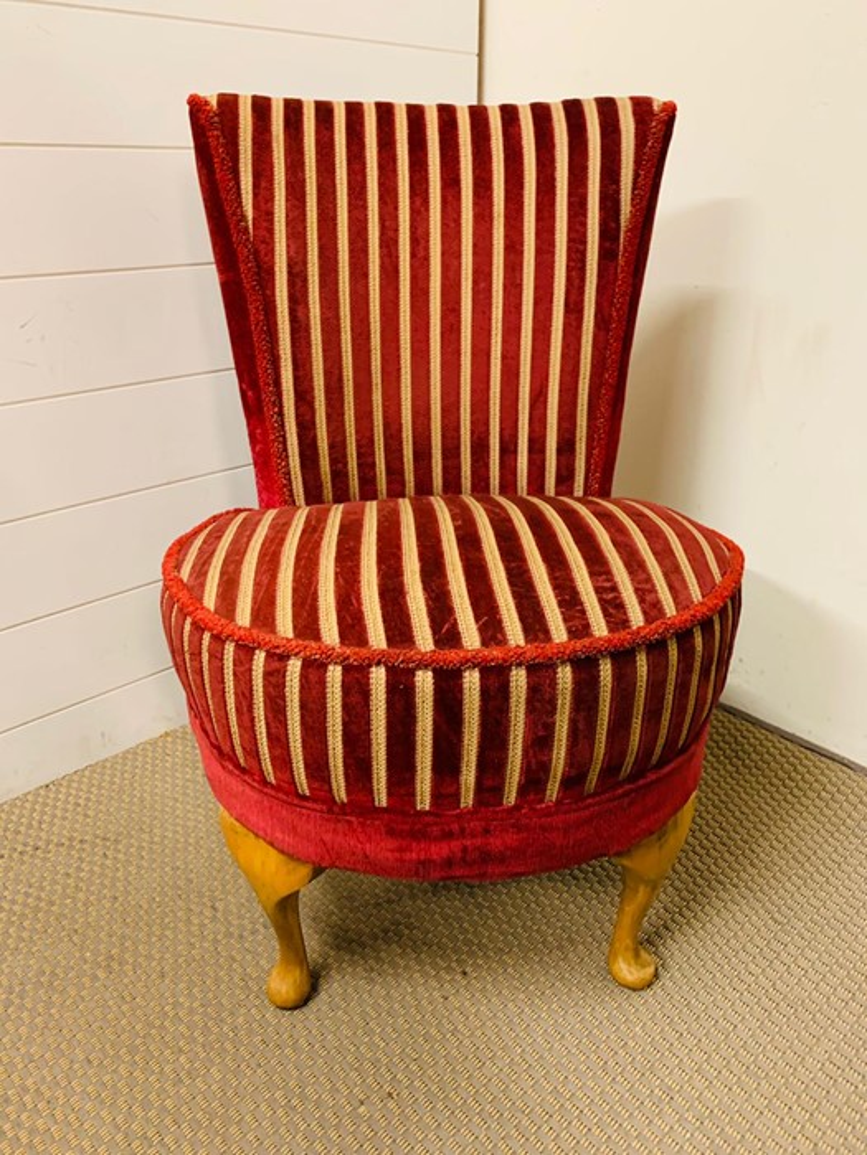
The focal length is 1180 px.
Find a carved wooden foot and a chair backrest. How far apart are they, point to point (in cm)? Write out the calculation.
Carved wooden foot: pixel (641, 898), depth ≈ 113.0 cm
Chair backrest: pixel (431, 286), depth ≈ 120.9 cm
Gap in the image plane ≈ 64.0 cm
Depth gap = 120.9 - 113.0 = 7.9 cm
Straight-line distance = sqrt(gap in the image plane^2 + depth gap^2) = sqrt(64.0^2 + 7.9^2) = 64.5 cm
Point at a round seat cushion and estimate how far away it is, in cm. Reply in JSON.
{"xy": [454, 674], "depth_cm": 91.7}
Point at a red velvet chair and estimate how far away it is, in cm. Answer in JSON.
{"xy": [440, 512], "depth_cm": 107.9}
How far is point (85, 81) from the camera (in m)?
1.242
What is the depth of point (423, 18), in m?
1.477
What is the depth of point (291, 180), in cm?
116.3
